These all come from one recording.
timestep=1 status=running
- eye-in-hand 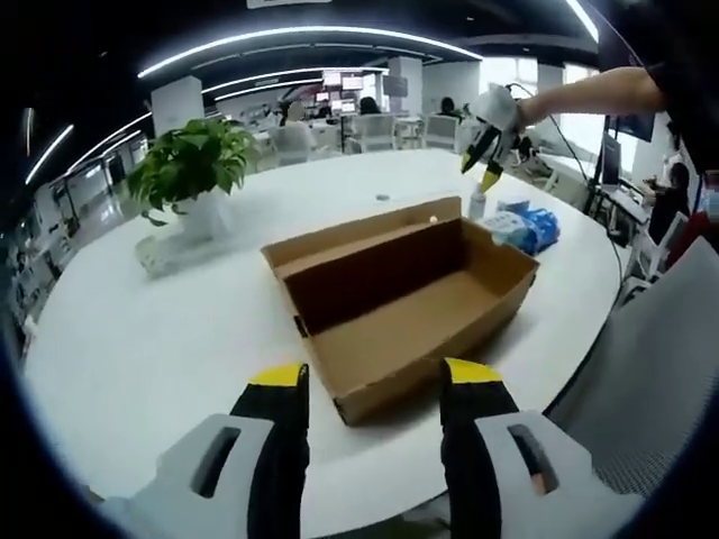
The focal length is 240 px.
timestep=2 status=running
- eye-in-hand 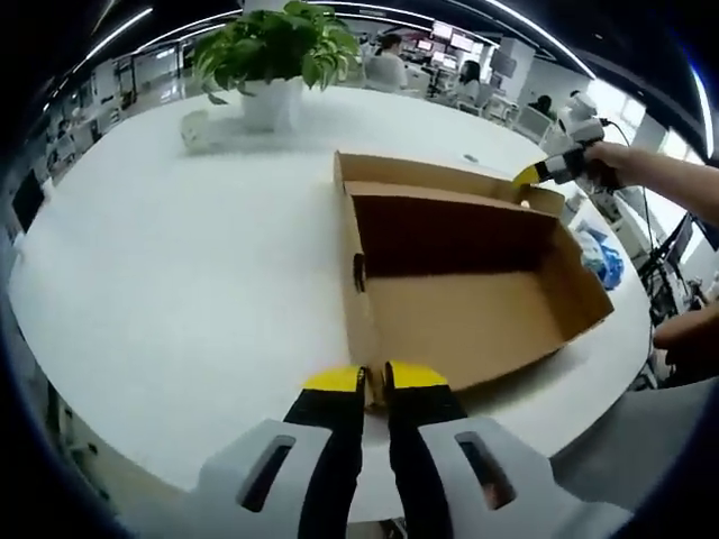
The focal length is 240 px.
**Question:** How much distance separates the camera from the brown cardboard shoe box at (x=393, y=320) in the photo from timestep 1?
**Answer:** 313 mm

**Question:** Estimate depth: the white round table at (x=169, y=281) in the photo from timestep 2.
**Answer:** 199 mm

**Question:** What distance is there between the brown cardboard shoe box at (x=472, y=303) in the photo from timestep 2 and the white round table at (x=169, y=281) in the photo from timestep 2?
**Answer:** 347 mm

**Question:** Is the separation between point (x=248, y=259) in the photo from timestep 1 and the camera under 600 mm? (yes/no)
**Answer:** yes

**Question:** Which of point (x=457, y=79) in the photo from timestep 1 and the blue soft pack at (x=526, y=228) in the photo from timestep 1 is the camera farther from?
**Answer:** point (x=457, y=79) in the photo from timestep 1

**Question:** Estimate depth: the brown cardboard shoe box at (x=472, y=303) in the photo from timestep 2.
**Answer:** 245 mm

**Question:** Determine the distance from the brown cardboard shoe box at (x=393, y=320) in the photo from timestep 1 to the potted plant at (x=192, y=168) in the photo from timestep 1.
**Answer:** 487 mm

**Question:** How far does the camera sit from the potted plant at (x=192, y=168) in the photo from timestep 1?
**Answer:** 366 mm

